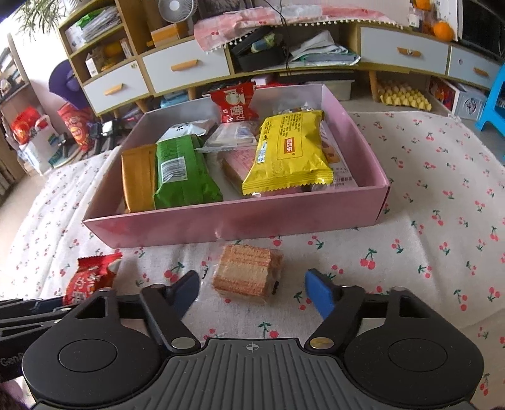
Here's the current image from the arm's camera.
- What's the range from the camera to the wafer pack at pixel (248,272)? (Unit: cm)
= 15.0
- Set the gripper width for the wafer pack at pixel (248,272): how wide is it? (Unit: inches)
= 1.7
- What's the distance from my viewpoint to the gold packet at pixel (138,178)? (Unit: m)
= 0.207
